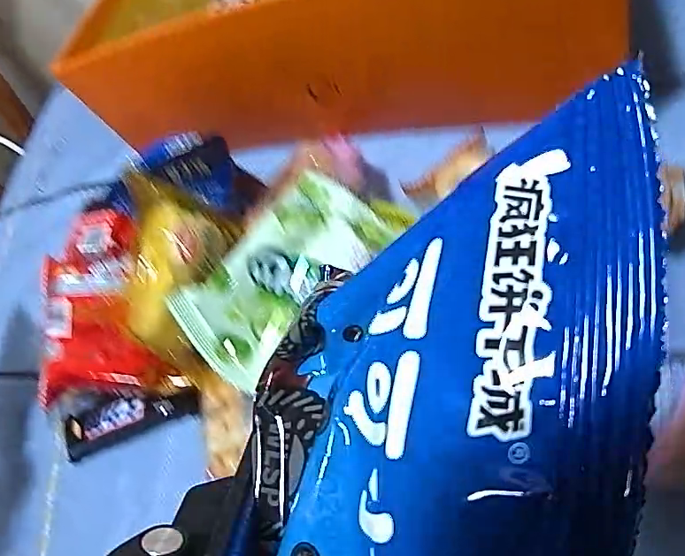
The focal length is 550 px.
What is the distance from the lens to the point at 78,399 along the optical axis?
30.3 centimetres

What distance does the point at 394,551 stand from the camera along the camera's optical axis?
60mm

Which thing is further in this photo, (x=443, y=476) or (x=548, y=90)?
(x=548, y=90)

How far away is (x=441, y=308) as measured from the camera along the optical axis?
0.07m

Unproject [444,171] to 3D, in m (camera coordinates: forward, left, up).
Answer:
(0.271, -0.052, 0.054)

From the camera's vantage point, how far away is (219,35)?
25.8 centimetres

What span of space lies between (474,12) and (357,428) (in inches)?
8.30

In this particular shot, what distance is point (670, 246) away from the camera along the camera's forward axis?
0.23 m

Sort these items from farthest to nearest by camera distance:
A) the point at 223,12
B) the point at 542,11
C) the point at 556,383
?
the point at 223,12 > the point at 542,11 > the point at 556,383

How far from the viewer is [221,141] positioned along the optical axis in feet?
0.89

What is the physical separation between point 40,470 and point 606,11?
0.43m

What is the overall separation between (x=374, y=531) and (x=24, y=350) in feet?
1.32

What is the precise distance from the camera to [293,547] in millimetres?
75

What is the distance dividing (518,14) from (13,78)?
843 millimetres

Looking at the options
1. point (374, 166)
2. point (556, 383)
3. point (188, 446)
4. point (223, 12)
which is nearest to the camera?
point (556, 383)

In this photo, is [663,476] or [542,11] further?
[542,11]

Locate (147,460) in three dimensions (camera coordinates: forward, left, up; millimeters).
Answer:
(289, 113, -104)

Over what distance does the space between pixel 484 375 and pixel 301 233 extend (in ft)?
0.62

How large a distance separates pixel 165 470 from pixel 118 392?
0.173ft

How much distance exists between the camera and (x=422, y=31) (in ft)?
0.77

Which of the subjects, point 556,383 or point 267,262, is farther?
point 267,262

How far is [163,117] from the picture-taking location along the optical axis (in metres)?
0.33

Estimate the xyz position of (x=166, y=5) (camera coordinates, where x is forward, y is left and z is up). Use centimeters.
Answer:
(39.4, 14.5, 22.5)
